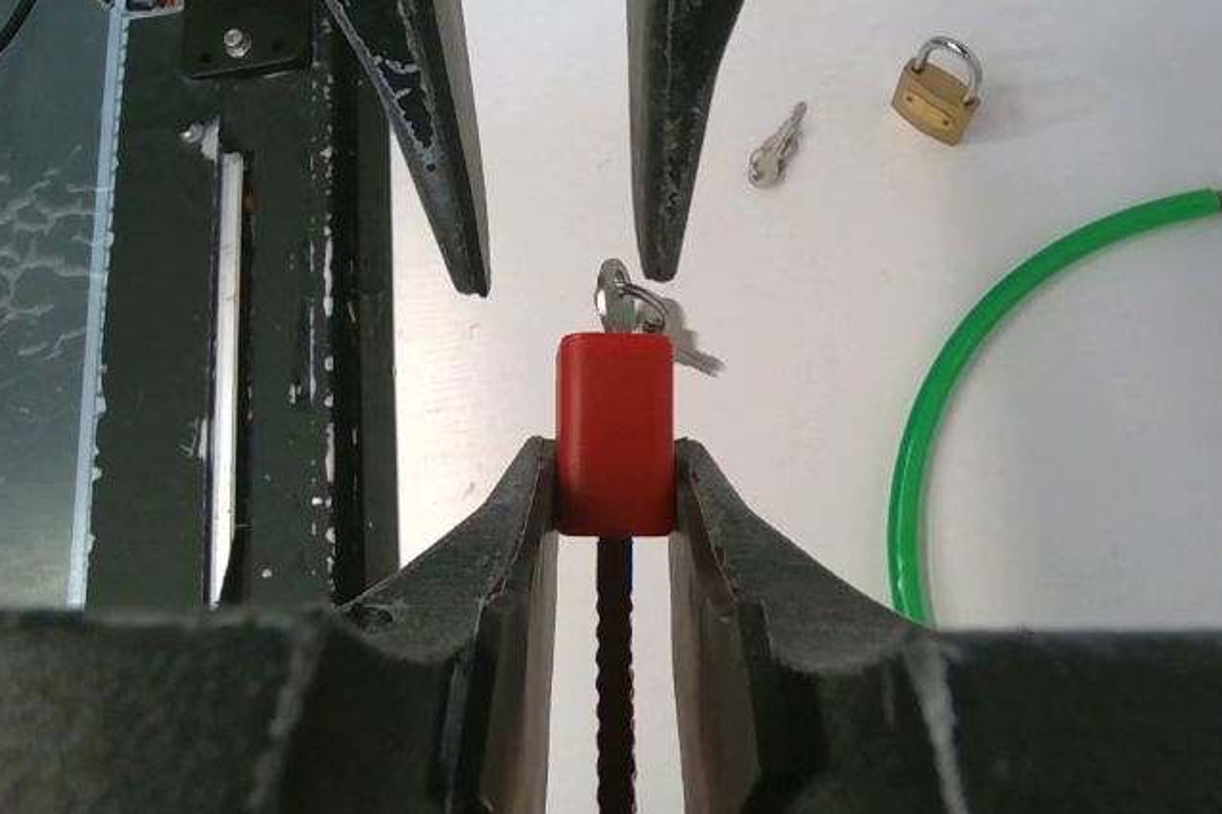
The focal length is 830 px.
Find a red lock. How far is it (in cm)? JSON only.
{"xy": [617, 464], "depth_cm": 12.1}
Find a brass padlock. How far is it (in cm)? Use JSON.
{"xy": [933, 100], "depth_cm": 36.8}
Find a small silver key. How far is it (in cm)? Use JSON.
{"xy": [770, 158], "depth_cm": 39.0}
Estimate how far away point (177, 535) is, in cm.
37.7
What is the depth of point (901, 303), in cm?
37.1
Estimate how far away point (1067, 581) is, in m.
0.335
